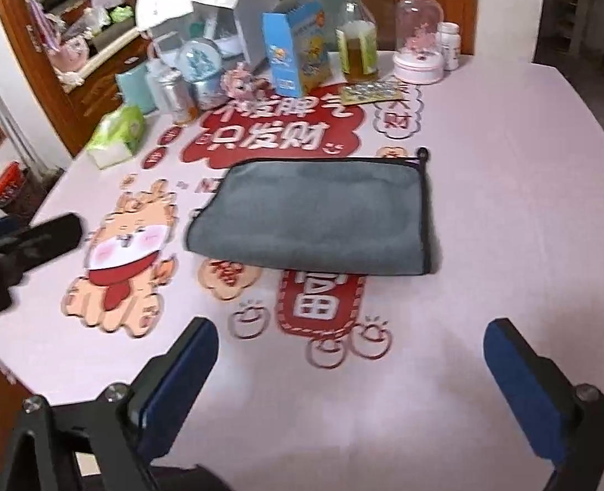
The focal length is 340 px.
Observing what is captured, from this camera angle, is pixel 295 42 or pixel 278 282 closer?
pixel 278 282

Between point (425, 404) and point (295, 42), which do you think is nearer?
point (425, 404)

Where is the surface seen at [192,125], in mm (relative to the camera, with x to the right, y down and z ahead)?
(-232, -242, 645)

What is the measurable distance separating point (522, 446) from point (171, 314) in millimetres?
409

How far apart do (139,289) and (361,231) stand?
0.31 meters

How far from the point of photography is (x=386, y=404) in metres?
0.29

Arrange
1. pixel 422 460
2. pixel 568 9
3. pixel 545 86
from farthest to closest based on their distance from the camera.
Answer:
1. pixel 568 9
2. pixel 545 86
3. pixel 422 460

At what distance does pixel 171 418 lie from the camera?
8.4 cm

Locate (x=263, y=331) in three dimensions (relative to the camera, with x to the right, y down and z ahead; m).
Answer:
(-0.043, 0.093, 0.357)

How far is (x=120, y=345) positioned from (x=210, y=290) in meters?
0.15

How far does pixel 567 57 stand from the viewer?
1.90 metres

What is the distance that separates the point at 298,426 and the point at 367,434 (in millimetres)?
66

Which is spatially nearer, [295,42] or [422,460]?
[422,460]

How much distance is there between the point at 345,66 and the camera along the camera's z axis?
0.59 meters

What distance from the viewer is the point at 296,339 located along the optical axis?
345mm

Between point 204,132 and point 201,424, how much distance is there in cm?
51.3

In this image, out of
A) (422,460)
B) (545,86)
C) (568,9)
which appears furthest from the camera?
(568,9)

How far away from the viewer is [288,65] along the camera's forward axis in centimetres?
56.5

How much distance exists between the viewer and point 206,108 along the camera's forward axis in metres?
0.65

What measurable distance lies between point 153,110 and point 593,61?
341.8 centimetres

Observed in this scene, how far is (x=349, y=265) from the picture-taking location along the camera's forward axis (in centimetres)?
36.5

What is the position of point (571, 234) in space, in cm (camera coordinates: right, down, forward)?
(33.9, -0.9, 33.1)

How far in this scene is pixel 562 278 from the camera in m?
0.30
